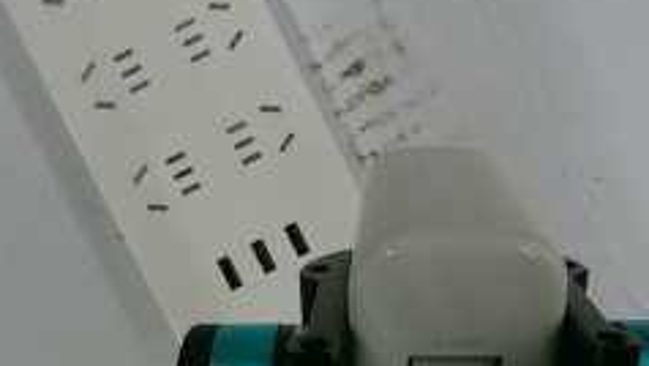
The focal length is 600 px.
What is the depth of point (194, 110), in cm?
21.8
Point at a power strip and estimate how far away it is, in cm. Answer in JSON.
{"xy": [145, 25], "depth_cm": 21.6}
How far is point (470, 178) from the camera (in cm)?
10.7
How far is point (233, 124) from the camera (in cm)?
21.8
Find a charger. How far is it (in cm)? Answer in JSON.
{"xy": [459, 279], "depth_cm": 8.3}
